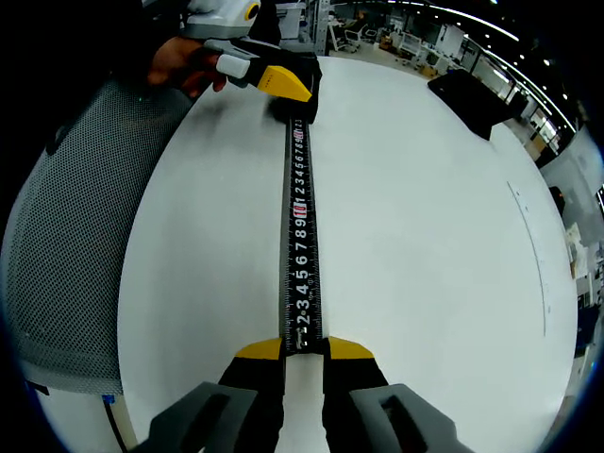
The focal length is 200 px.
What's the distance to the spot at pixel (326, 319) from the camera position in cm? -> 13.2 cm
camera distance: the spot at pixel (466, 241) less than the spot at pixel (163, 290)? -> no
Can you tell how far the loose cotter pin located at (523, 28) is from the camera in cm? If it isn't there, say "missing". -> missing
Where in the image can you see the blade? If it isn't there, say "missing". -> (302, 237)
